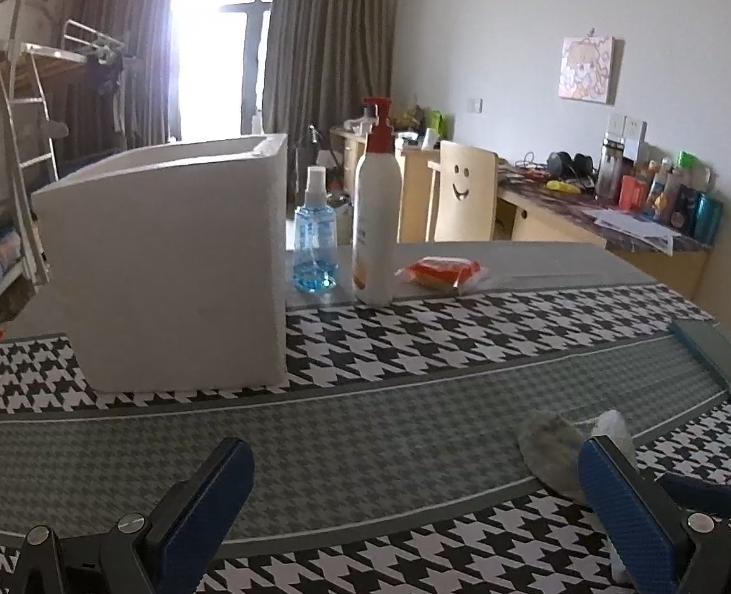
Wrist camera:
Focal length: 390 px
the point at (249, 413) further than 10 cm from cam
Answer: yes
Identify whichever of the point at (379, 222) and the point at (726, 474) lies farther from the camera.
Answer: the point at (379, 222)
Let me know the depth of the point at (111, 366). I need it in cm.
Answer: 24.4 cm
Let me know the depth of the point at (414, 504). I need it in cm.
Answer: 19.1 cm
